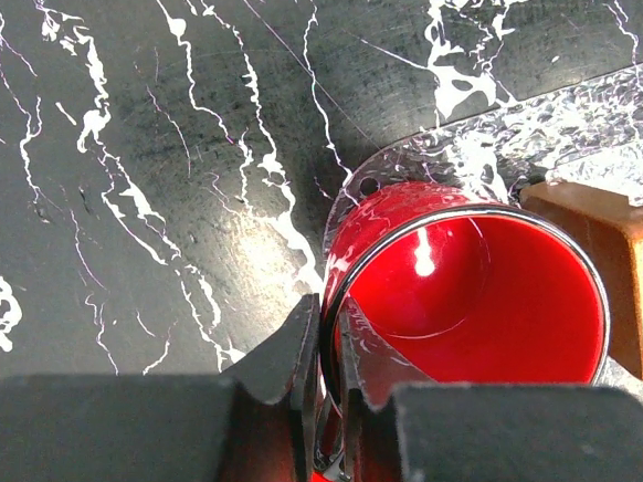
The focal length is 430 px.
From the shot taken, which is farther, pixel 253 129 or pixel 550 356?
pixel 253 129

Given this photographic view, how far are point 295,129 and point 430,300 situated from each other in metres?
0.103

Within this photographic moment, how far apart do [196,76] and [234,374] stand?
0.504 feet

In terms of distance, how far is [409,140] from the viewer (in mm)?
198

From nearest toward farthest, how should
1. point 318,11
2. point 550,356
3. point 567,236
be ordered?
point 567,236, point 550,356, point 318,11

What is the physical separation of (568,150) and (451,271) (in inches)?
3.12

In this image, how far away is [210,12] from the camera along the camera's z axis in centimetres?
18.3

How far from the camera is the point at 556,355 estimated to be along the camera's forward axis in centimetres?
14.9

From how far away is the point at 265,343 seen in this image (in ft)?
0.315

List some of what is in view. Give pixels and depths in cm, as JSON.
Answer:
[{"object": "brown wooden handle", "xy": [631, 274], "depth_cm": 13.3}]

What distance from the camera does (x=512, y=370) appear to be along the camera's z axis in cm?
16.4

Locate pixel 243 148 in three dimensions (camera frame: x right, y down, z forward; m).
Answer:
(-0.036, -0.042, 0.200)

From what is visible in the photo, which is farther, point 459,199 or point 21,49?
point 21,49

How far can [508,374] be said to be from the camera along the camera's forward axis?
0.164m

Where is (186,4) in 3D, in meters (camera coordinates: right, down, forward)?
(-0.057, -0.099, 0.182)

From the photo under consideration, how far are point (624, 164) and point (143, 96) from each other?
0.227 metres

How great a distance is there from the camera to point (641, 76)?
0.190 meters

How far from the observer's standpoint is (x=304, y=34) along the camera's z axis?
0.186 m
